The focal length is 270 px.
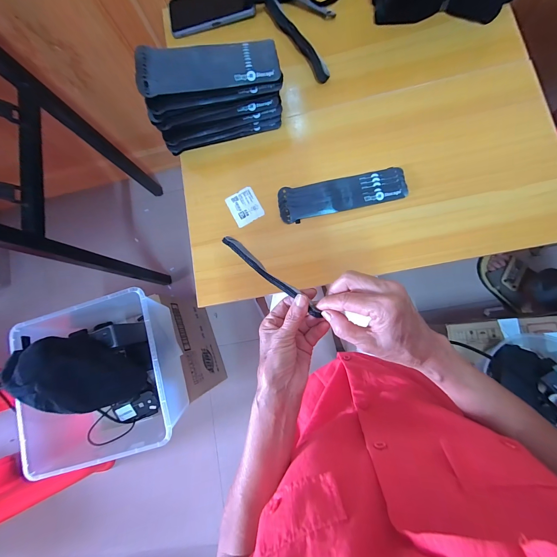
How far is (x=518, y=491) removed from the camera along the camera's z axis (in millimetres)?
192

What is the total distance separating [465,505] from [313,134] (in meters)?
0.503

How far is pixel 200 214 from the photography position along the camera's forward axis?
1.554ft

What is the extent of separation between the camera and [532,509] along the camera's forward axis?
182mm

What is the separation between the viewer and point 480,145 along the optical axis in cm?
42.1

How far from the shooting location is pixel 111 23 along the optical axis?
562 mm

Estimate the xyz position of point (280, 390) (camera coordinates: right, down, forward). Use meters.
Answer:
(0.002, 0.116, 0.283)

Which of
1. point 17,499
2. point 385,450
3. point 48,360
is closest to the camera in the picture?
point 385,450

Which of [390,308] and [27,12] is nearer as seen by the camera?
[390,308]

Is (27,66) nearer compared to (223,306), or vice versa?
(27,66)

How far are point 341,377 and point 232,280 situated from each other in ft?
0.758

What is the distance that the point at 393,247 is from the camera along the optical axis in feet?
1.390

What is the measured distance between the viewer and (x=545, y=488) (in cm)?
19.2

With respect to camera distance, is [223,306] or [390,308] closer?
[390,308]

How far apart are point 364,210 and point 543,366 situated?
1.848 ft

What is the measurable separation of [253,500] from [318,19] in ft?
2.421

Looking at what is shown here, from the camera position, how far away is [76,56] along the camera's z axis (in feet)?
2.019

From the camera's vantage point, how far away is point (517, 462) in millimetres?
213

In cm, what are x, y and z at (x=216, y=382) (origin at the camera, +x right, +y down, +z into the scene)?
(-19.1, 32.3, 84.7)

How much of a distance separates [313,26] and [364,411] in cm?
63.8

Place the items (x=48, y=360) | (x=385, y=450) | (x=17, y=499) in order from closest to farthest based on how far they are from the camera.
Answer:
1. (x=385, y=450)
2. (x=48, y=360)
3. (x=17, y=499)

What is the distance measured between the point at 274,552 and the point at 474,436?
0.627 feet

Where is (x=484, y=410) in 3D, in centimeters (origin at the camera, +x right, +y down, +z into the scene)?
(20.3, 13.0, 26.8)
